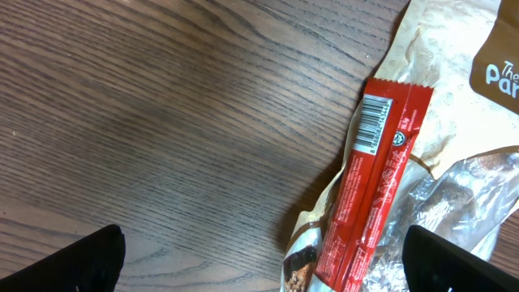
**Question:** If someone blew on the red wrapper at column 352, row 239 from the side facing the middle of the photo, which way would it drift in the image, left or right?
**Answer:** Right.

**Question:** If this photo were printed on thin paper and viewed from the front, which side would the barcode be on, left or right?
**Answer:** Right.

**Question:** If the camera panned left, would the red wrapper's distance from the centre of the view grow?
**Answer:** Yes.

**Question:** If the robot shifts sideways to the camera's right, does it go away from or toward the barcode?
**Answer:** Toward.

